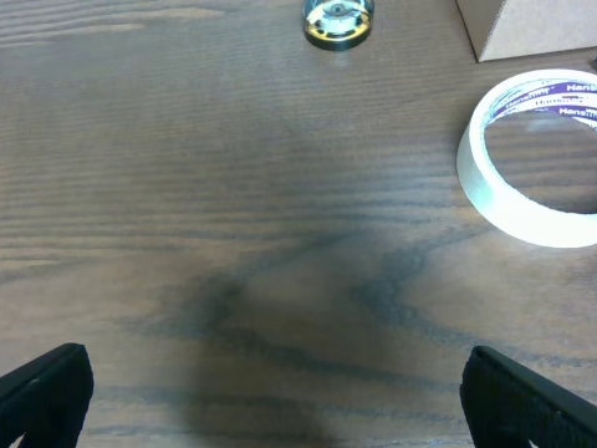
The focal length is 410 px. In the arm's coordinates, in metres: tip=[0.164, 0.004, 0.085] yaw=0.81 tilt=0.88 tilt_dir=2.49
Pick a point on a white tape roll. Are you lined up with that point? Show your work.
White tape roll: at (572, 93)
Where the gripper would land, going straight down: (298, 385)
Error right in the picture ≈ 0.148 m
Error up in the picture ≈ 0.141 m
Picture right, in the arm's axes = (cos(yaw), sin(yaw)) = (cos(0.81), sin(0.81)) = (0.689, 0.724)
Picture up, in the arm's axes = (-sin(yaw), cos(yaw)) = (-0.724, 0.689)
Move = error right * picture right + error up * picture up = 0.148 * (0.689, 0.724) + 0.141 * (-0.724, 0.689) = (0.000, 0.204) m
Goal = tip + move = (0.164, 0.004) + (0.000, 0.204) = (0.164, 0.208) m
Distance to move = sqrt(0.000^2 + 0.204^2) = 0.204 m
Lined up (within 0.02 m)? 0.204 >= 0.02, so no
